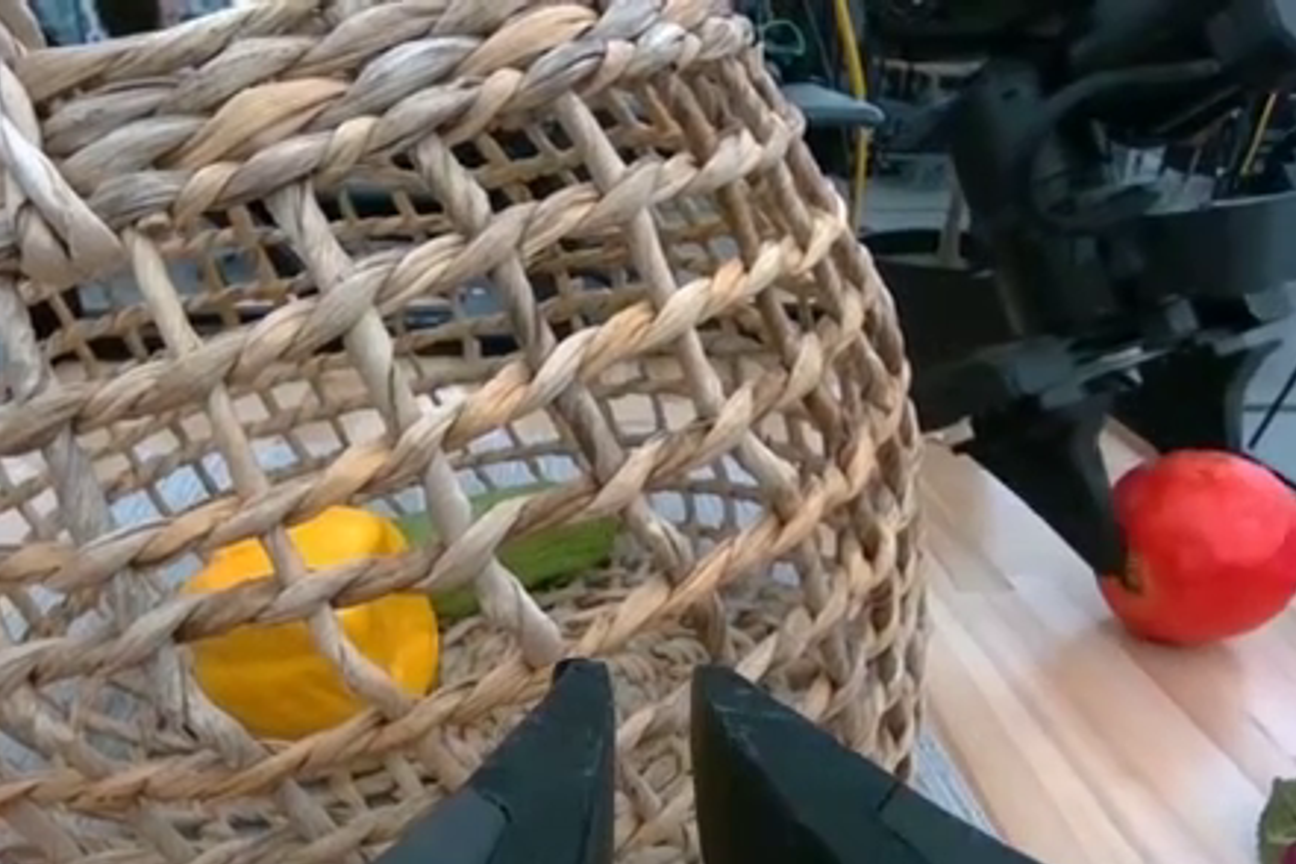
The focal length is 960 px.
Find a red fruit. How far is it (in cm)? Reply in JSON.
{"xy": [1215, 524], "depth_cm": 36.8}
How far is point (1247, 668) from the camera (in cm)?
37.0
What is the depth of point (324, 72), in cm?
12.4
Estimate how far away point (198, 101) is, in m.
0.122
